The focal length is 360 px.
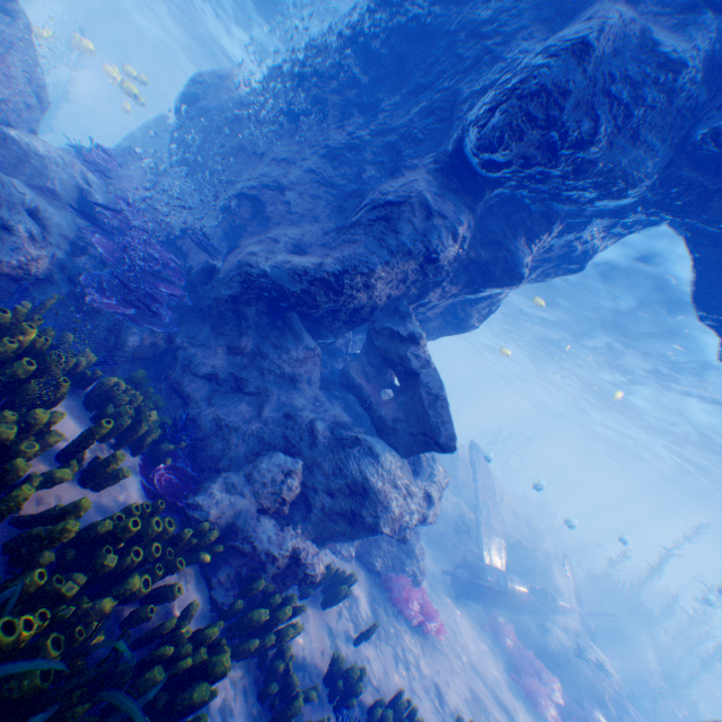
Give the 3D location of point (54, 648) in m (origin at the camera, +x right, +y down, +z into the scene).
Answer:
(-2.23, 2.09, 2.63)

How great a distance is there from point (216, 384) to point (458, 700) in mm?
8183

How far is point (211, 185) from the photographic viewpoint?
10711mm

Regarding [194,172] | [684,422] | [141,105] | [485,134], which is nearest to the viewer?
[485,134]

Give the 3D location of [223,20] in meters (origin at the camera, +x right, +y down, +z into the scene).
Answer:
(-7.43, -18.45, 19.58)

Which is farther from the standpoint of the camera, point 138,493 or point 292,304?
point 292,304

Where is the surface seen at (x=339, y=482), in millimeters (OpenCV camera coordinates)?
(-395, 2178, 6484)

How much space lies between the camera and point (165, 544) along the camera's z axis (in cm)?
456

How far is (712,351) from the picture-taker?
1413 cm

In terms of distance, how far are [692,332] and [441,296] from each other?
1225cm

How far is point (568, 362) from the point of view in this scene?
26984 millimetres

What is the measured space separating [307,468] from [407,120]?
25.0 feet

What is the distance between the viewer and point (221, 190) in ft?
34.1

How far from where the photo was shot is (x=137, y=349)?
6535 mm

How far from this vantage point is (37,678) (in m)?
2.33

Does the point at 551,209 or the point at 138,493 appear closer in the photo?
the point at 138,493

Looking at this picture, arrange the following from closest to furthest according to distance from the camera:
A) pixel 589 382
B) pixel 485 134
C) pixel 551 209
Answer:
pixel 485 134 < pixel 551 209 < pixel 589 382

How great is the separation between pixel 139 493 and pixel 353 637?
492 cm

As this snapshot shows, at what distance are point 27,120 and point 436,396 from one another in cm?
1139

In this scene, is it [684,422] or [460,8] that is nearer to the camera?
[460,8]

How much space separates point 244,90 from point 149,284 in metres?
9.07

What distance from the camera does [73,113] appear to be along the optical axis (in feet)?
100

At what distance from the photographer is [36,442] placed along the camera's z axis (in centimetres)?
323
